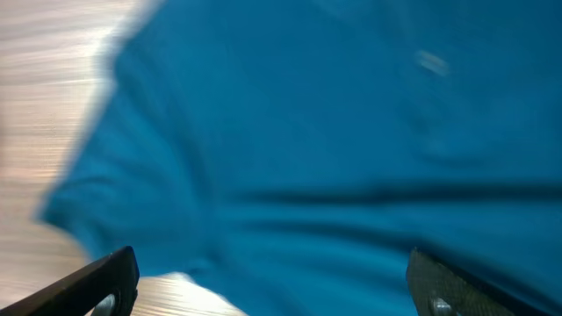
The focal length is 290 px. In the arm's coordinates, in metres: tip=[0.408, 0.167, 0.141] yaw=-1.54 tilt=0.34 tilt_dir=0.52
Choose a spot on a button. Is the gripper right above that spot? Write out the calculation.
Button: pixel (428, 61)
Going straight down, the gripper lands at: (309, 176)
Gap right in the picture: about 0.087 m
Gap up in the picture: about 0.092 m
Picture right, in the arm's axes = (cos(yaw), sin(yaw)) = (cos(-1.54), sin(-1.54)) = (0.031, -1.000)
Picture up, in the arm's axes = (-sin(yaw), cos(yaw)) = (1.000, 0.031)
Move = gap right * picture right + gap up * picture up = 0.087 * (0.031, -1.000) + 0.092 * (1.000, 0.031) = (0.095, -0.084) m
Target = tip + move = (0.408, 0.167) + (0.095, -0.084) = (0.503, 0.083) m
Length of the move = sqrt(0.095^2 + (-0.084)^2) = 0.127 m
Lined up (within 0.02 m)? 0.127 >= 0.02, so no
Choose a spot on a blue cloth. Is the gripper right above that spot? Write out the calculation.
Blue cloth: pixel (327, 134)
Going straight down, the gripper lands at: (309, 176)
Gap right in the picture: about 0.014 m
Gap up in the picture: about 0.036 m
Picture right, in the arm's axes = (cos(yaw), sin(yaw)) = (cos(-1.54), sin(-1.54)) = (0.031, -1.000)
Picture up, in the arm's axes = (-sin(yaw), cos(yaw)) = (1.000, 0.031)
Move = gap right * picture right + gap up * picture up = 0.014 * (0.031, -1.000) + 0.036 * (1.000, 0.031) = (0.036, -0.013) m
Target = tip + move = (0.408, 0.167) + (0.036, -0.013) = (0.444, 0.154) m
Length of the move = sqrt(0.036^2 + (-0.013)^2) = 0.038 m
Lined up (within 0.02 m)? 0.038 >= 0.02, so no
